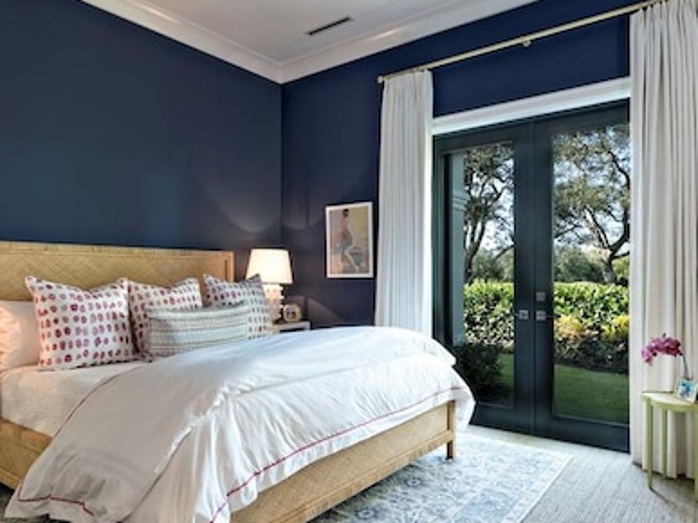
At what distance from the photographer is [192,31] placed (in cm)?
425

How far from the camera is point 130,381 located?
206 cm

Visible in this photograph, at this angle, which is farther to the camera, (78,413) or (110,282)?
(110,282)

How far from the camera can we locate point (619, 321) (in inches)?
140

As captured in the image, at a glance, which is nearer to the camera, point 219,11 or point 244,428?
point 244,428

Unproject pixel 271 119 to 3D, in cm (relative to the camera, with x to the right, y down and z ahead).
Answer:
(-77, -140, 511)

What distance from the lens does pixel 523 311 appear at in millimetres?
3900

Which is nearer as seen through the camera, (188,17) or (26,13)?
(26,13)

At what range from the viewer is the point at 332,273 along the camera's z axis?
189 inches

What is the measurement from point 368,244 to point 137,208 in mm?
1912

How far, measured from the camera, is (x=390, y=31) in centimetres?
431

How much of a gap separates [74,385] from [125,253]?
1613 millimetres

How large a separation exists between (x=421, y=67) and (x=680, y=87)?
185cm

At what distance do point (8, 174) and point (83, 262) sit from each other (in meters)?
0.71

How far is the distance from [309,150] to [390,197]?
1134 mm

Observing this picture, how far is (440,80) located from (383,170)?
85 centimetres

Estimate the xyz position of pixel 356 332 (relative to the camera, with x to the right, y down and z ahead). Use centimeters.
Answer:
(4, 40, 291)

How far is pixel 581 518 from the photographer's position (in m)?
2.56

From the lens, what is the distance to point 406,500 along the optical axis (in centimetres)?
271

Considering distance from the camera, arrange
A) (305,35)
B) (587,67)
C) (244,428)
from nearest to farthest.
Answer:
(244,428) < (587,67) < (305,35)

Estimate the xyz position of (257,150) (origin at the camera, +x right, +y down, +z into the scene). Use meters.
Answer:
(-0.89, -1.06, 4.95)

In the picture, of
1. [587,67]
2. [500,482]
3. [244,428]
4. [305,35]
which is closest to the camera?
[244,428]

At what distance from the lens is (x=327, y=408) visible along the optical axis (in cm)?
226
